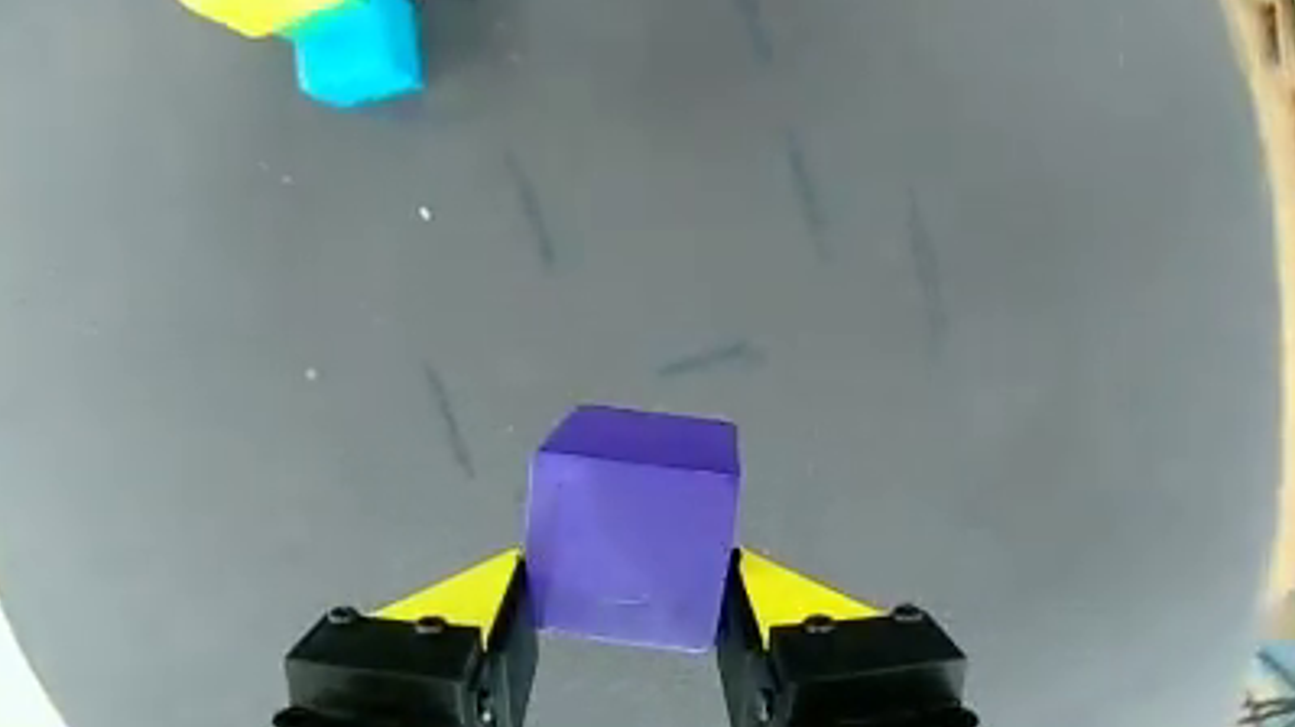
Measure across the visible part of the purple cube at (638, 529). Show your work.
Actual size ≈ 2.9 cm
Edges: (527, 517), (733, 540)
Size in the image = √((733 − 527)² + (540 − 517)²) = 207 px
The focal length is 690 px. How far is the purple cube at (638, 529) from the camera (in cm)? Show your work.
Distance from the camera = focal length × actual size / size in the image = 690 × 2.9 / 207 = 9.7 cm
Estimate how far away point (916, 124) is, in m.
0.205
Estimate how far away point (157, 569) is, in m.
0.229
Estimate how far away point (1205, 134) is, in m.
0.200
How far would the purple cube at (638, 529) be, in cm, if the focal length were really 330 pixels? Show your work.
Distance from the camera = focal length × actual size / size in the image = 330 × 2.9 / 207 = 4.6 cm
